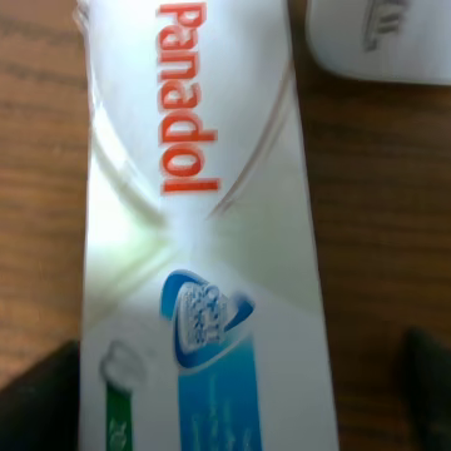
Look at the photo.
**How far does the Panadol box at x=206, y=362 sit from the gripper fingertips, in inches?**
1.0 in

